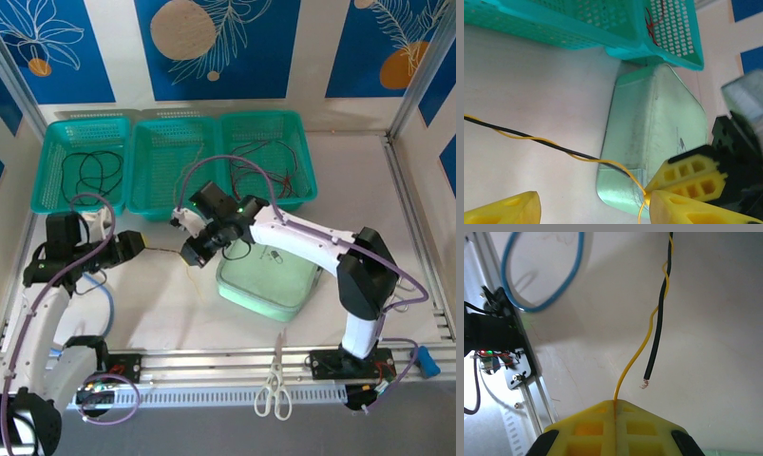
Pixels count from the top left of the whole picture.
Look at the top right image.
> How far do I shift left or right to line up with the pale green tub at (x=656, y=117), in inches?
3.8 inches to the right
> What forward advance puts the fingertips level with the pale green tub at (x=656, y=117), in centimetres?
22.7 centimetres
